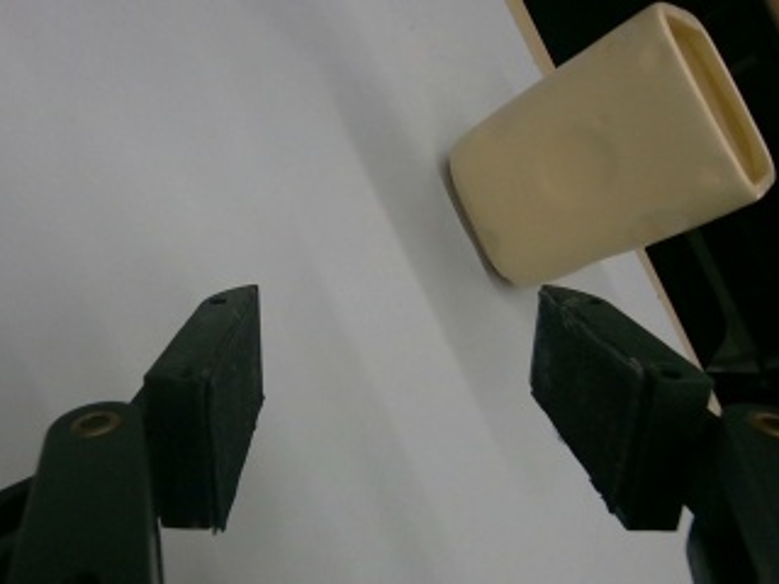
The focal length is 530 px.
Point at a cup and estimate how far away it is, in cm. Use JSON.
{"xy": [602, 152], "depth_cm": 20.8}
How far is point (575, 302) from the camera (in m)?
0.093
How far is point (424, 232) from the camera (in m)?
0.243
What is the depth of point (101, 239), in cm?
14.8
